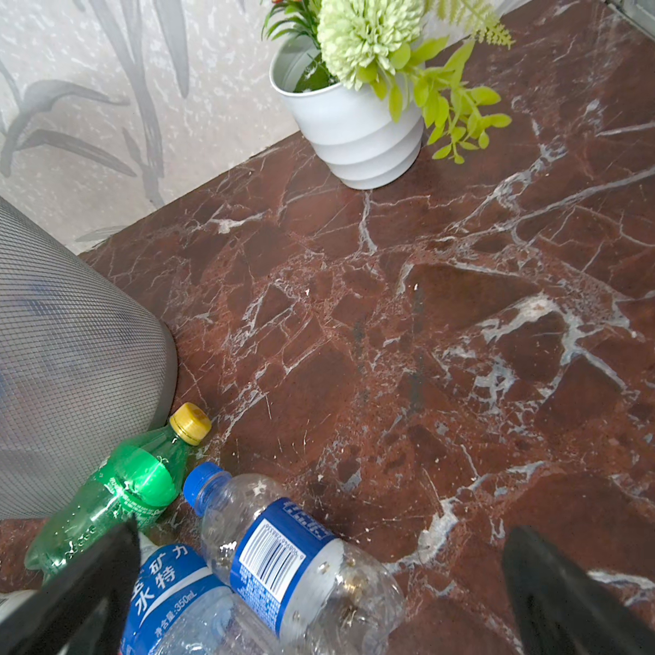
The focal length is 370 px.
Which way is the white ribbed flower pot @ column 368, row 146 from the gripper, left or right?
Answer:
right
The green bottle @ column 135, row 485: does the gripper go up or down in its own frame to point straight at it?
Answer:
down
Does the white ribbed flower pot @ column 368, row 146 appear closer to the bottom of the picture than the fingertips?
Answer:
no
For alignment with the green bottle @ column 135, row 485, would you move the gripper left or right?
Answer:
left
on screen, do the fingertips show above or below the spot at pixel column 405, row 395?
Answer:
below
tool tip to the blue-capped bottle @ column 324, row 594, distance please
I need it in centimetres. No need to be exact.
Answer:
12
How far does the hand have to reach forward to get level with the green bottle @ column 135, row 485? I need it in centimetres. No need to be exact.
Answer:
14
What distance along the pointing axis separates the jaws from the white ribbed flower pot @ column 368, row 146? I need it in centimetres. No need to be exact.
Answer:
29
